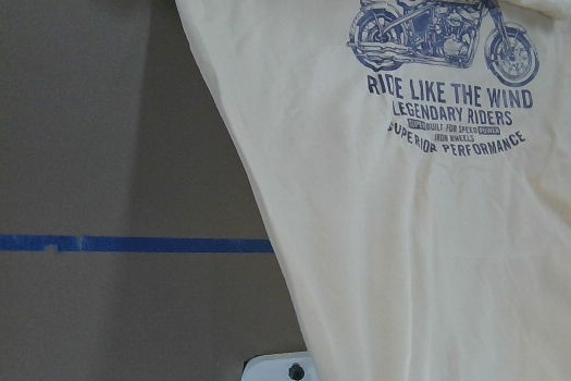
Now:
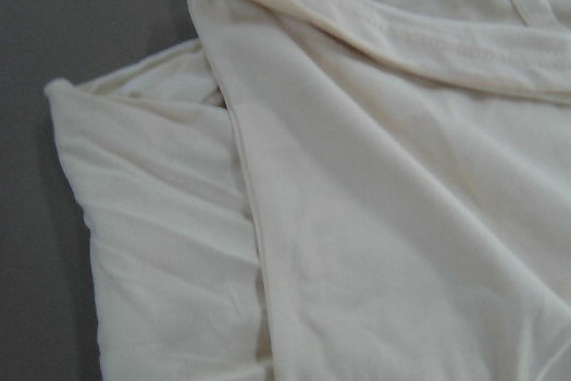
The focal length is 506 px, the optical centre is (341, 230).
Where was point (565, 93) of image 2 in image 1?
out of view
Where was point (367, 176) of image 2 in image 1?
out of view
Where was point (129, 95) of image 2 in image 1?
out of view
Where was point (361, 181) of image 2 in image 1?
out of view
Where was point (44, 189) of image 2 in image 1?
out of view
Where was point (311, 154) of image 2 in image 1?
out of view
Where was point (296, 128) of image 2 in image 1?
out of view
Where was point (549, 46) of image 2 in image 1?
out of view
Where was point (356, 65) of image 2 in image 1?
out of view
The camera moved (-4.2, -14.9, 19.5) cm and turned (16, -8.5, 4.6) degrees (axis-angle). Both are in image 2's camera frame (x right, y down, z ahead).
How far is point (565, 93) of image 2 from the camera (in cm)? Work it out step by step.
Match in image 1: out of view, so can't triangulate
Depth: about 23.9 cm
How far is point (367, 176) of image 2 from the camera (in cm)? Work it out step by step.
Match in image 1: out of view, so can't triangulate
Depth: about 20.9 cm
